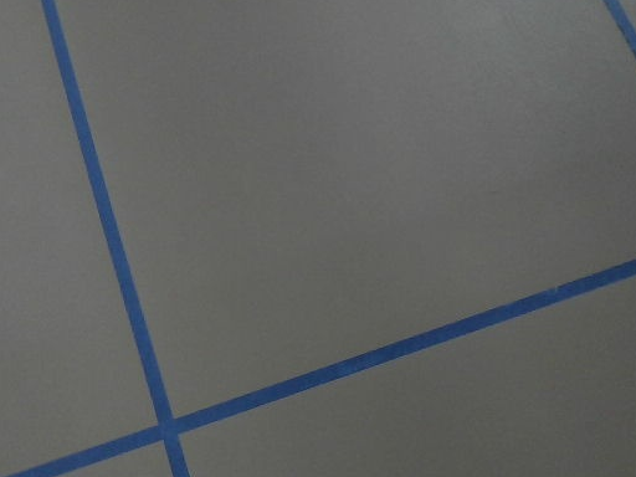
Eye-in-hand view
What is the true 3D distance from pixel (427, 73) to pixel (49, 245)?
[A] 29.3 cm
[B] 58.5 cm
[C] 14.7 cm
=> [A] 29.3 cm
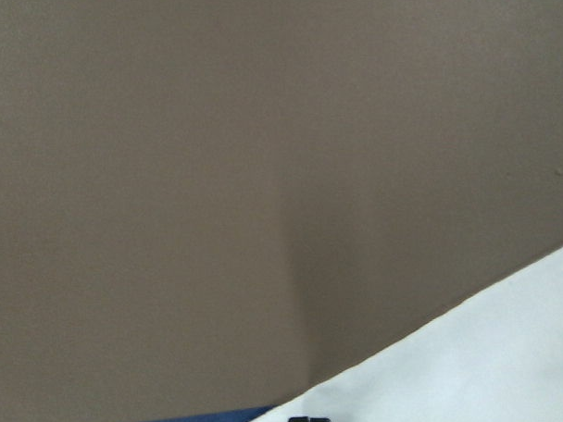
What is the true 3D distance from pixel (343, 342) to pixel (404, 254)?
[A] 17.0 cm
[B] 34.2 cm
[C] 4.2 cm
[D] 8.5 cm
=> [C] 4.2 cm
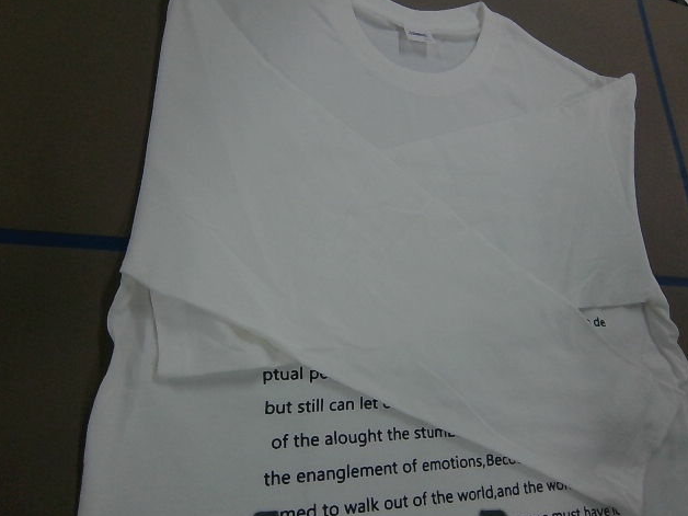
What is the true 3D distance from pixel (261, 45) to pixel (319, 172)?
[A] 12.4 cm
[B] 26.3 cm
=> [A] 12.4 cm
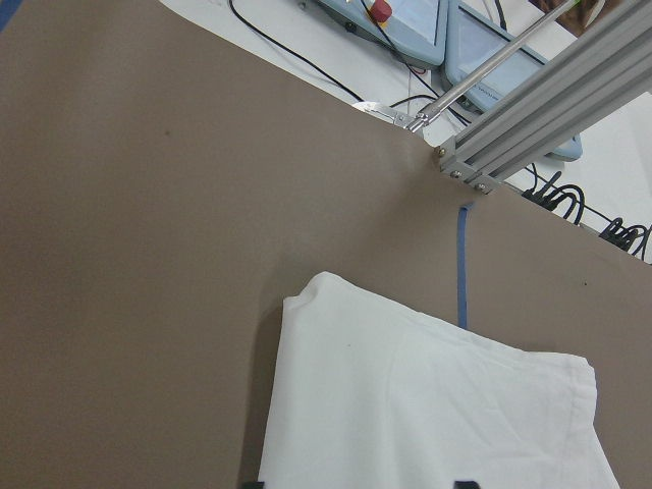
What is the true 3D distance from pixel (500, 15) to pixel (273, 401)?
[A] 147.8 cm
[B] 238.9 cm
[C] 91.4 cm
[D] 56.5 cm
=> [C] 91.4 cm
